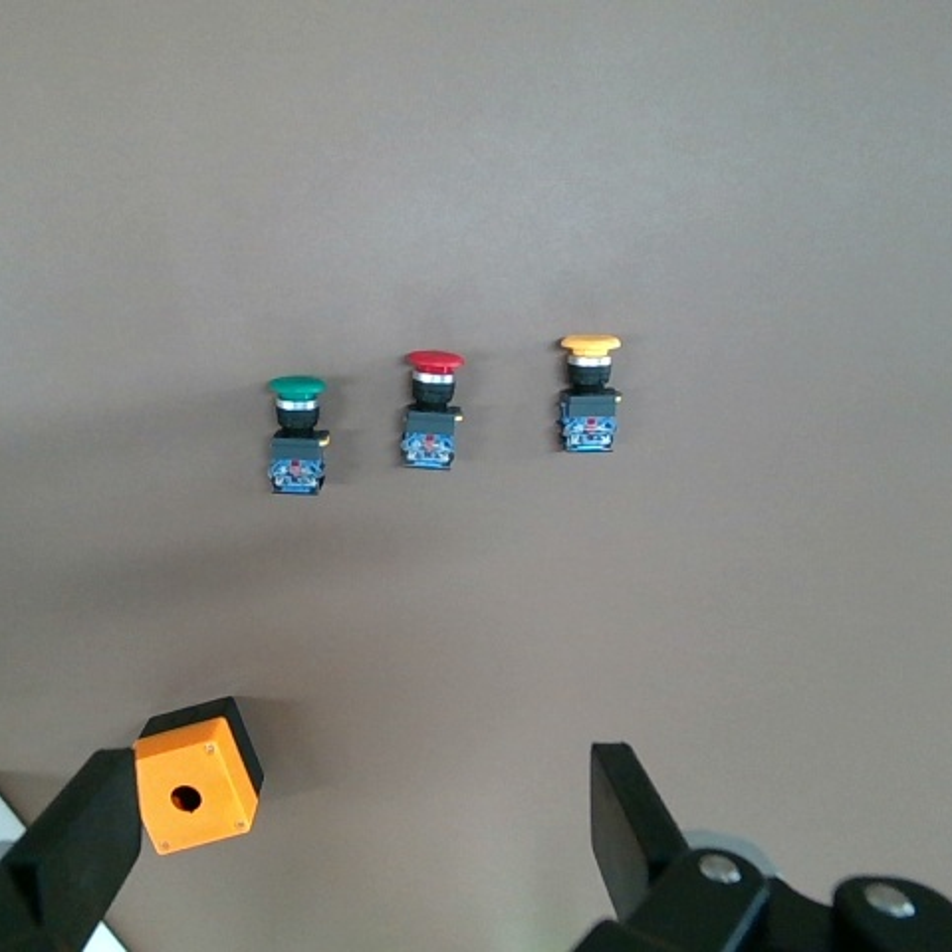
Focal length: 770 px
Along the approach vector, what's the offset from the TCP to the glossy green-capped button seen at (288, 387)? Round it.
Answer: That'd be 36 centimeters.
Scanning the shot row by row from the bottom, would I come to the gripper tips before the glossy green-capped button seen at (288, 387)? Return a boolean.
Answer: True.
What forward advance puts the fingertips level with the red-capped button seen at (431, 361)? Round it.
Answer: Estimated 36 centimeters.
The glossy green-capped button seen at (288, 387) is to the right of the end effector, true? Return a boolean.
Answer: False
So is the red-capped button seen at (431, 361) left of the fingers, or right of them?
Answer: right
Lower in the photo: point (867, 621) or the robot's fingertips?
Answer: The robot's fingertips are lower in the photo.
